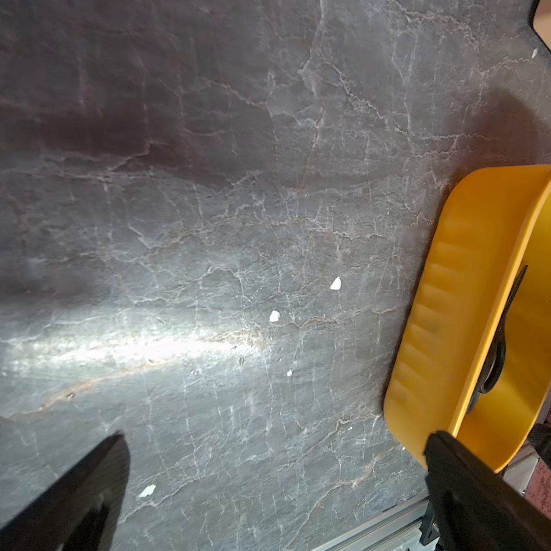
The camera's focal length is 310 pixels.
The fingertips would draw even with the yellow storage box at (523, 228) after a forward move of 11cm.
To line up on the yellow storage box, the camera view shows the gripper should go up.
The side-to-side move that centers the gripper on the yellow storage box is 14cm to the right.
